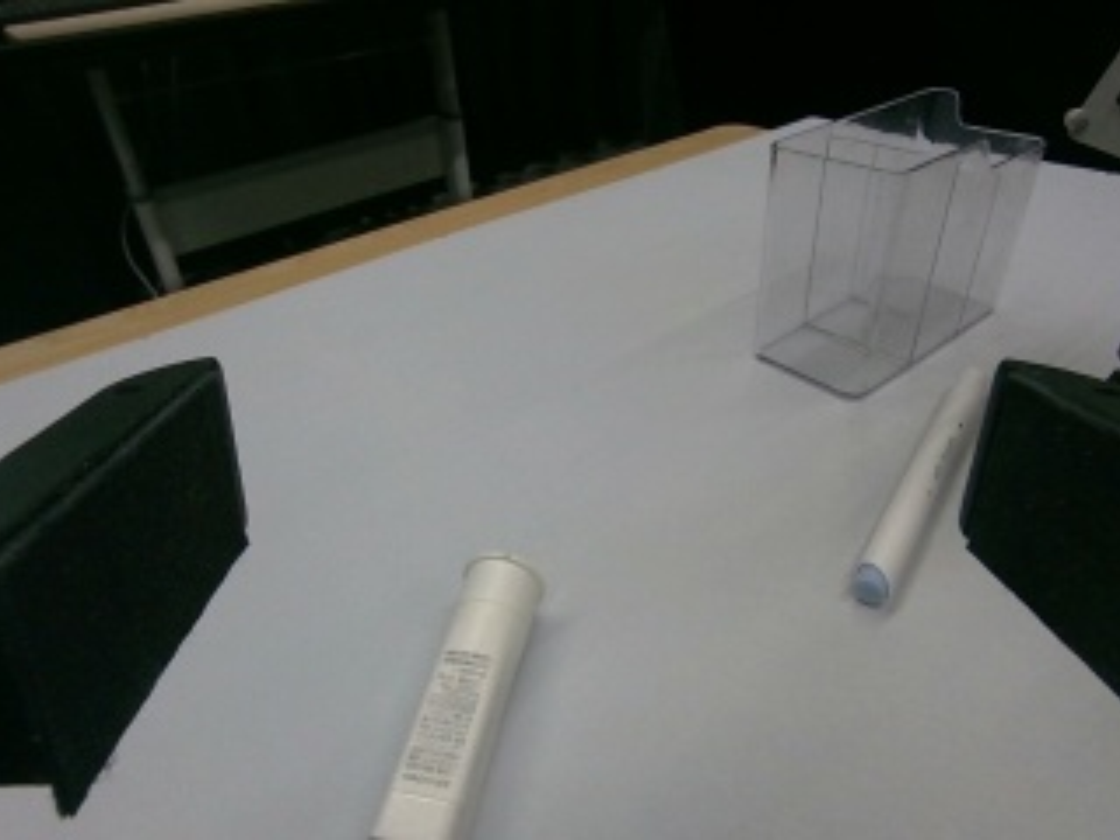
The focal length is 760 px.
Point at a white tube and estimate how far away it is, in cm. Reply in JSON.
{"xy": [428, 803], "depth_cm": 18.3}
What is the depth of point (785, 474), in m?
0.301
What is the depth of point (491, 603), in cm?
22.9
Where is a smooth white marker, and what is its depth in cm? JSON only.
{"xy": [950, 432], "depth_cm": 29.6}
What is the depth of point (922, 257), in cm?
31.4
